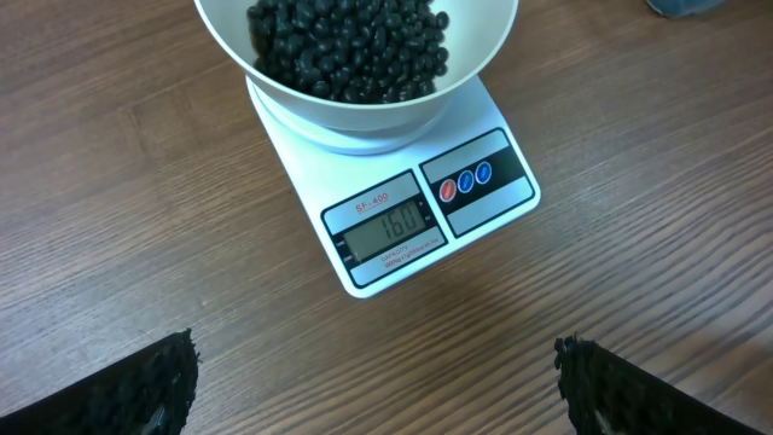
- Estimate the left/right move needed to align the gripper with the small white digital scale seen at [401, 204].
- The lateral shift required before the jaws line up with the small white digital scale is 0.9 cm to the right.
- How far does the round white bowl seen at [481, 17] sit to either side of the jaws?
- For the fingers to line up with the round white bowl, the hand should shift 5.6 cm to the right.
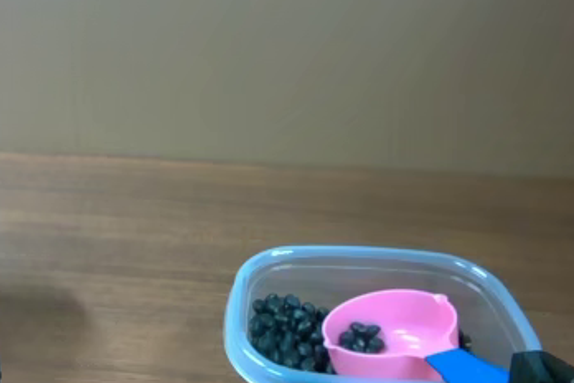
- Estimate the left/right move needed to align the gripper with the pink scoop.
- The lateral shift required before the jaws line up with the pink scoop is 9.2 cm to the right.
